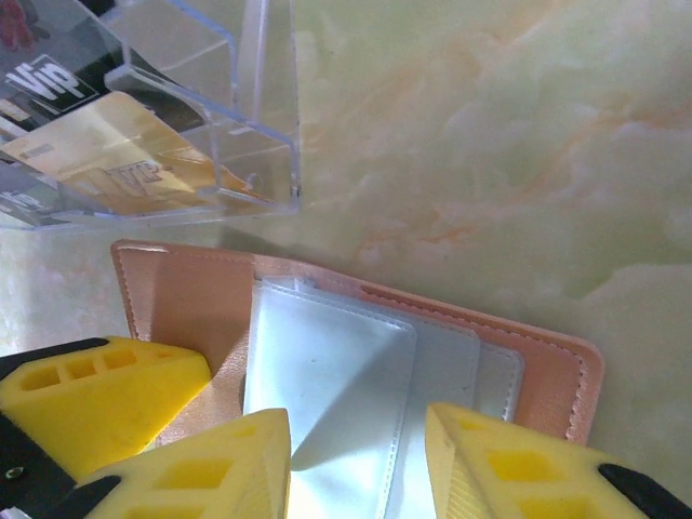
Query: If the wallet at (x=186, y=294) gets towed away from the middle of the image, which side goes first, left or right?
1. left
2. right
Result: 1
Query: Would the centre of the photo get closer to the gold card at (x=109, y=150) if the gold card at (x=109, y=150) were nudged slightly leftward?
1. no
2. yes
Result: 1
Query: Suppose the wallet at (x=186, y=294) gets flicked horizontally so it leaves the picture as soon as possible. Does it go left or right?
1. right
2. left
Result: 2
